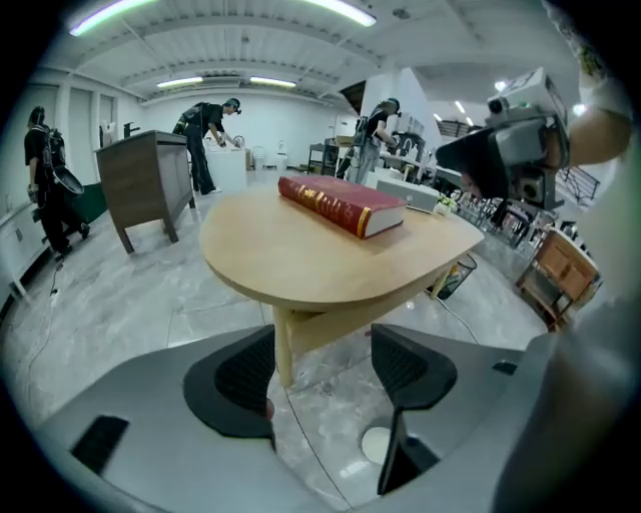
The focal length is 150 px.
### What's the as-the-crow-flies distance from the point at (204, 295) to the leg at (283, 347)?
57 centimeters

